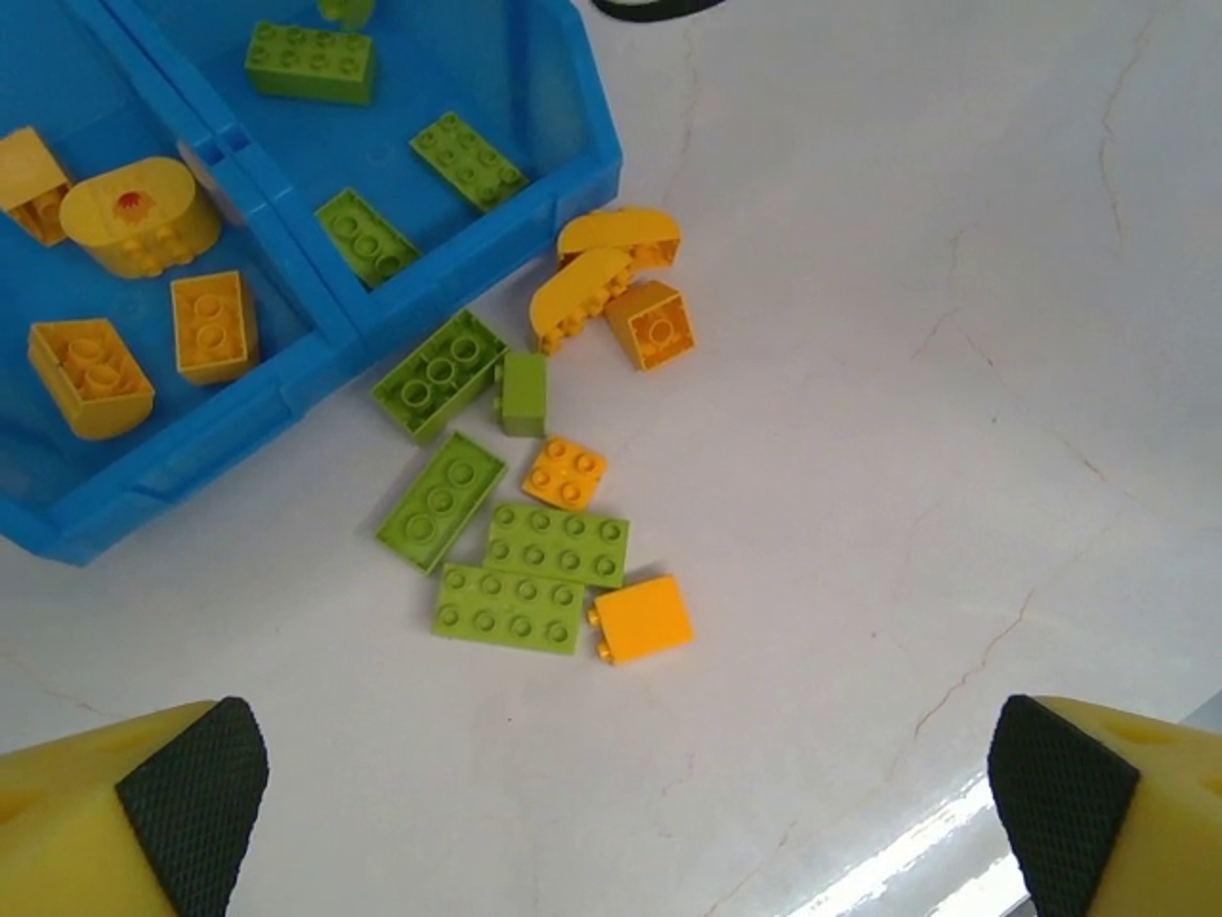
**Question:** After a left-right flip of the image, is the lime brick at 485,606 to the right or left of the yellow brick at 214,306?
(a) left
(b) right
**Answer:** (a)

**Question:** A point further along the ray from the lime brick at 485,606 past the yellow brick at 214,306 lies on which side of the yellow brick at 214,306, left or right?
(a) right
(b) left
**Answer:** (b)

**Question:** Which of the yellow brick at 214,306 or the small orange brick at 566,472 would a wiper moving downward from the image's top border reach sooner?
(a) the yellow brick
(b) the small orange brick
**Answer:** (a)

